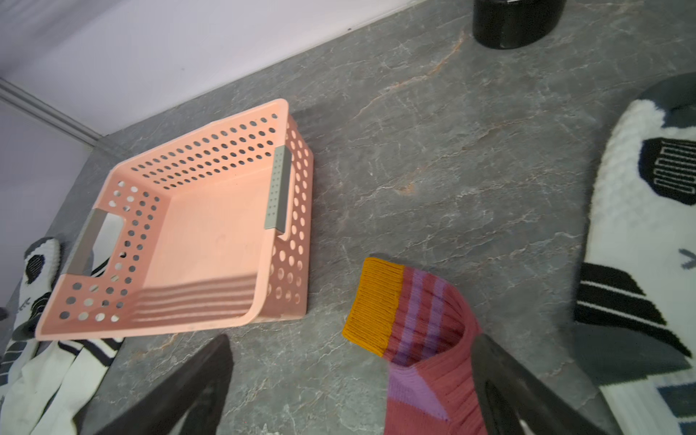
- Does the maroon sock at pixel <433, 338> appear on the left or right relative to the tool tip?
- right
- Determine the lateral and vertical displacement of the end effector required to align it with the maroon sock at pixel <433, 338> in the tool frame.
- right by 65 mm, then down by 82 mm
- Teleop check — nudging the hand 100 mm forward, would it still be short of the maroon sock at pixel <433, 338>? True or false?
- false
